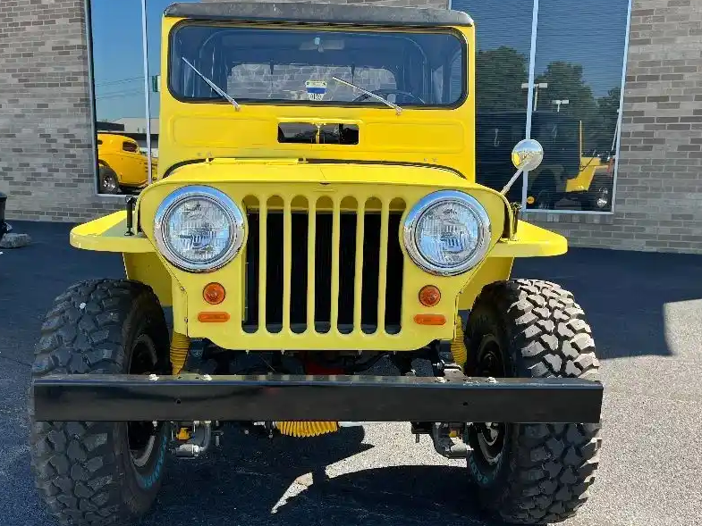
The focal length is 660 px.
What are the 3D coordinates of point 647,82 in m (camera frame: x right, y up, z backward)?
(3.68, 2.25, -8.38)

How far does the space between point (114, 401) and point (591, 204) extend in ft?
26.3

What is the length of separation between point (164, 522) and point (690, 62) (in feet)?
26.8

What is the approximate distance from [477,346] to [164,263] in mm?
1399

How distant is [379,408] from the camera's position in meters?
2.06

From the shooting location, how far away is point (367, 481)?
9.87 ft

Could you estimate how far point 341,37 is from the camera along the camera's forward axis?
3415 mm

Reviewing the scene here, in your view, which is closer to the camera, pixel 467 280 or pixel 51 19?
pixel 467 280

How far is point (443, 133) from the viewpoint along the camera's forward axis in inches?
133

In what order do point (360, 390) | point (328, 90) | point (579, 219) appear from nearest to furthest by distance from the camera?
point (360, 390), point (328, 90), point (579, 219)

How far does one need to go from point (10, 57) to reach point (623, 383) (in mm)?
10632

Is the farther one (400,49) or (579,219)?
(579,219)

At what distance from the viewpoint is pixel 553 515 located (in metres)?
2.51

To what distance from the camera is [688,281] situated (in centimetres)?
714

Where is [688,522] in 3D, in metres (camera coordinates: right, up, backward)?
(1.37, -1.06, -2.72)

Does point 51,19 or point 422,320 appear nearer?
point 422,320

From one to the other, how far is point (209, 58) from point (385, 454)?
85.7 inches

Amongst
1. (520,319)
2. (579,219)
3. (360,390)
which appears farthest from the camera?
(579,219)

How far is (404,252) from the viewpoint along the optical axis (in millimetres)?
2291

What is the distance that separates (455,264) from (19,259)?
23.7ft

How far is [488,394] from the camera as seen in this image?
207 centimetres

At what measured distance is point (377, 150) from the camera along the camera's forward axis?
10.8ft

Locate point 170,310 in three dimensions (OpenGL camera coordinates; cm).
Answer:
(-140, -37, -509)
